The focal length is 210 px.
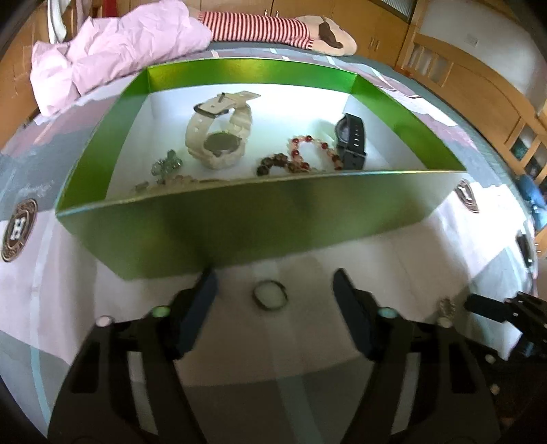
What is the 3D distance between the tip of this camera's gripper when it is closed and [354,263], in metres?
0.058

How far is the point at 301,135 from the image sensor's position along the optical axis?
0.218m

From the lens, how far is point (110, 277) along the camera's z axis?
0.104m

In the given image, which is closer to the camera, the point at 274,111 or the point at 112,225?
the point at 112,225

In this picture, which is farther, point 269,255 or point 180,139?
point 180,139

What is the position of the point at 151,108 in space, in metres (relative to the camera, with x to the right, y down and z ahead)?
(-0.138, -0.123, 0.185)

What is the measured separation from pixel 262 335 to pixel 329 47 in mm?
1041

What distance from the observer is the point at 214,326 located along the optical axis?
0.337 feet

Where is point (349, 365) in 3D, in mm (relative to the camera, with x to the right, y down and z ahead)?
(46, 90, 97)

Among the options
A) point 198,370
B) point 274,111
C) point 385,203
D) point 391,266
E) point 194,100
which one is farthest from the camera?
point 274,111

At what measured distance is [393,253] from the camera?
14.9 cm

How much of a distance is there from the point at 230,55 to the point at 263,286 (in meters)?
0.593

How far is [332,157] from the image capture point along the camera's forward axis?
20.5cm

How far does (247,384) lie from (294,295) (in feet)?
0.200

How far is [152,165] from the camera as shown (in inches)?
5.87

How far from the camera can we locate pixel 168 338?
0.061 m

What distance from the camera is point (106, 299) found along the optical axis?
0.094 meters

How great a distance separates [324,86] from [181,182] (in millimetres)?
222

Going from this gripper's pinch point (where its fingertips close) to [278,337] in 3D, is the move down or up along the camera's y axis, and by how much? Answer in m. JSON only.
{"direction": "down", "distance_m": 0.034}

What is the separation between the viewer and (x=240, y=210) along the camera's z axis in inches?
3.17

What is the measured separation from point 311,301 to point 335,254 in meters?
0.039

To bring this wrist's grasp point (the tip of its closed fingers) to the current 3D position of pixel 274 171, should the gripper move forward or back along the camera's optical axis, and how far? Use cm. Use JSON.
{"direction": "forward", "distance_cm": 4.8}

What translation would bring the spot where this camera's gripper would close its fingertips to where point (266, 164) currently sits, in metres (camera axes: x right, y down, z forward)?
(-0.006, -0.080, 0.049)

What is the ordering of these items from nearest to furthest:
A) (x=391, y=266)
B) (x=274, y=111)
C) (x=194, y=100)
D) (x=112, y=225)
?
(x=112, y=225), (x=391, y=266), (x=194, y=100), (x=274, y=111)

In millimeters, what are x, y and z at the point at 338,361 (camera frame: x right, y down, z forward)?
(38, 86, 99)

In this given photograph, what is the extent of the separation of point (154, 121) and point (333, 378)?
286mm
